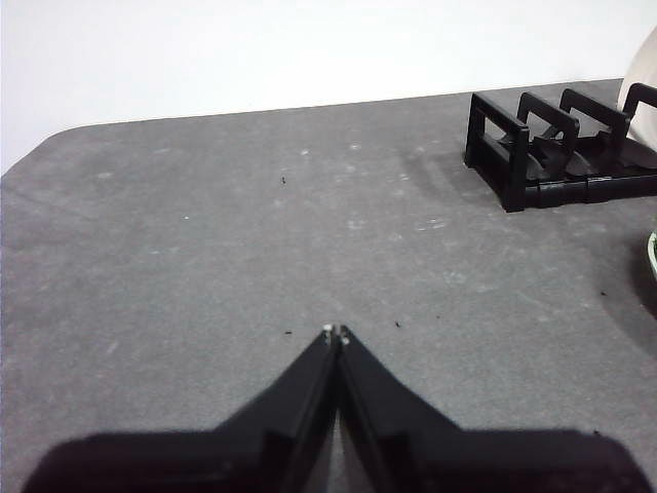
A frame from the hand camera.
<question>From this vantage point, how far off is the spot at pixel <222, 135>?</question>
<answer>0.658 meters</answer>
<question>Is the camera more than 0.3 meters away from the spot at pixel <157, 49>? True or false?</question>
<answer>True</answer>
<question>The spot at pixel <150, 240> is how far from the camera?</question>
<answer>0.422 meters</answer>
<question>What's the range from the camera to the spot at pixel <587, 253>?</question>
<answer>0.369 meters</answer>
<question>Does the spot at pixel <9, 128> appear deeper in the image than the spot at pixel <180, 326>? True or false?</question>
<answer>True</answer>
